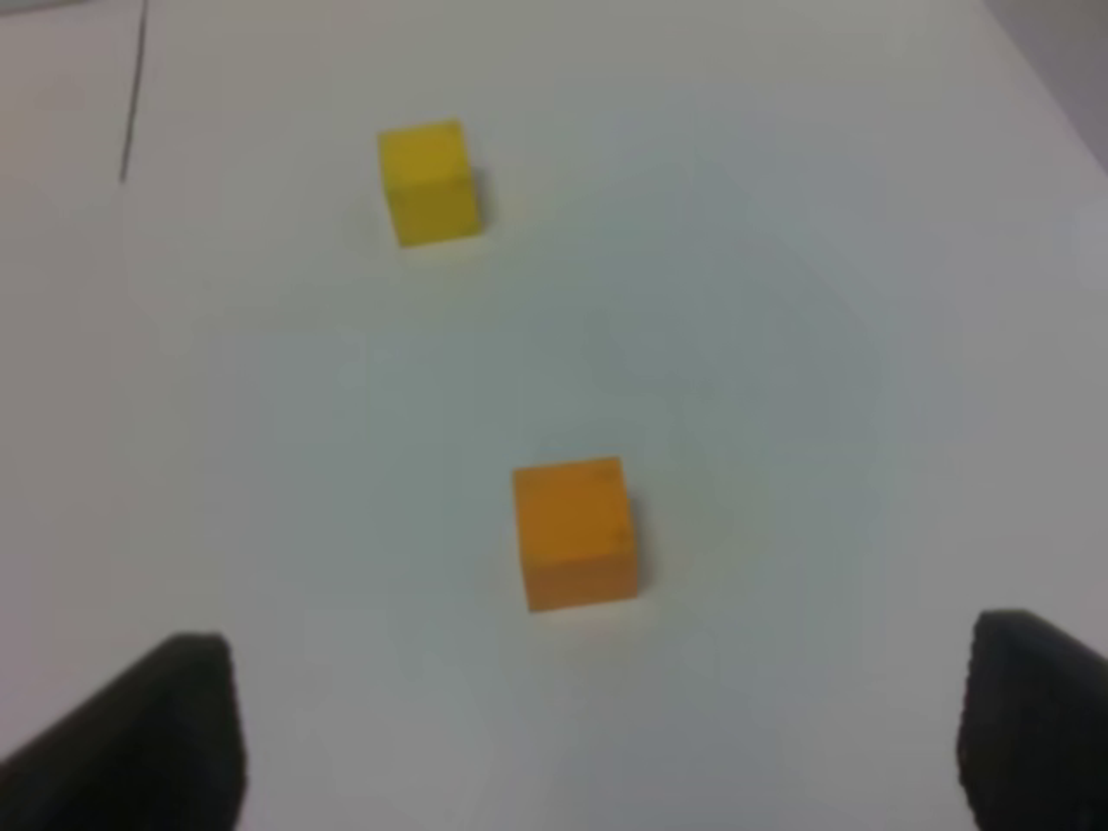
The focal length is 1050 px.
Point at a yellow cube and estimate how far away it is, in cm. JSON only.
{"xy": [428, 182], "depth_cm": 42.0}
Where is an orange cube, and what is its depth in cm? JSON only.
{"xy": [575, 532], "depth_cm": 32.3}
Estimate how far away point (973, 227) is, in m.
0.437
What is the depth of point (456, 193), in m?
0.427
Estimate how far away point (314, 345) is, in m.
0.413
